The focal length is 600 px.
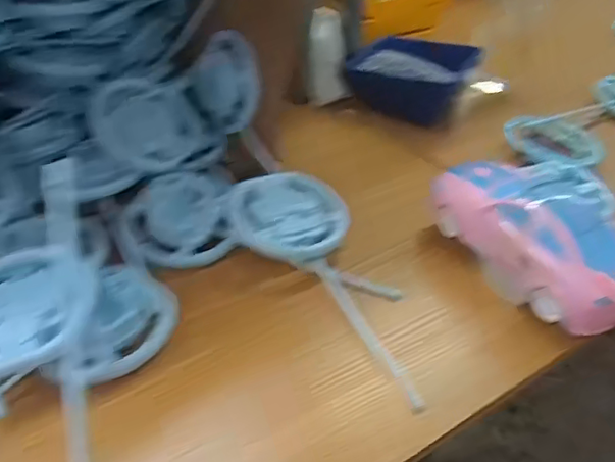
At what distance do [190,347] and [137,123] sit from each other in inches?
8.63

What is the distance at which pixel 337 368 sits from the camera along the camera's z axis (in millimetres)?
460

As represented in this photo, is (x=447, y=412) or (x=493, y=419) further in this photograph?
(x=493, y=419)

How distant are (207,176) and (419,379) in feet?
0.888

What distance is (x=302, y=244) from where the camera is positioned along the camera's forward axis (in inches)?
20.49

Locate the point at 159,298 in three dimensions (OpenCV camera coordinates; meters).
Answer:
(-0.116, 0.052, 0.477)

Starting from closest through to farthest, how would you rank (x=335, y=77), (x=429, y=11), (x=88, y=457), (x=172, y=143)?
(x=88, y=457) → (x=172, y=143) → (x=335, y=77) → (x=429, y=11)

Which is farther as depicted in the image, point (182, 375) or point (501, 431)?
point (501, 431)

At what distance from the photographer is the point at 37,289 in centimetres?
43.6

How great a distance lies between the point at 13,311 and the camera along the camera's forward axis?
16.79 inches

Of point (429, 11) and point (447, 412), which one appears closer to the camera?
point (447, 412)

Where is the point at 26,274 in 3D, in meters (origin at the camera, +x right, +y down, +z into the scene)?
(-0.205, 0.032, 0.446)

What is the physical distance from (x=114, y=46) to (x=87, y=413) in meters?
0.393

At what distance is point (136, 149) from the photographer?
557 mm

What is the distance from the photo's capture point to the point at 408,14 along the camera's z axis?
33.16 inches

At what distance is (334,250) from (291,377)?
4.89 inches

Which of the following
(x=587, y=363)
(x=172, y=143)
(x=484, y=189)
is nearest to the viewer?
(x=484, y=189)

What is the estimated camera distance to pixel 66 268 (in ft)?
1.475

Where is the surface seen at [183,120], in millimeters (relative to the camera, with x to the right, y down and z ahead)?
(-126, -112, 607)

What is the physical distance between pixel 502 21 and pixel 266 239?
1.523ft

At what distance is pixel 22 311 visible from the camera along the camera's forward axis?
0.426 meters

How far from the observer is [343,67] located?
2.373 feet

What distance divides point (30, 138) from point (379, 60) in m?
0.403
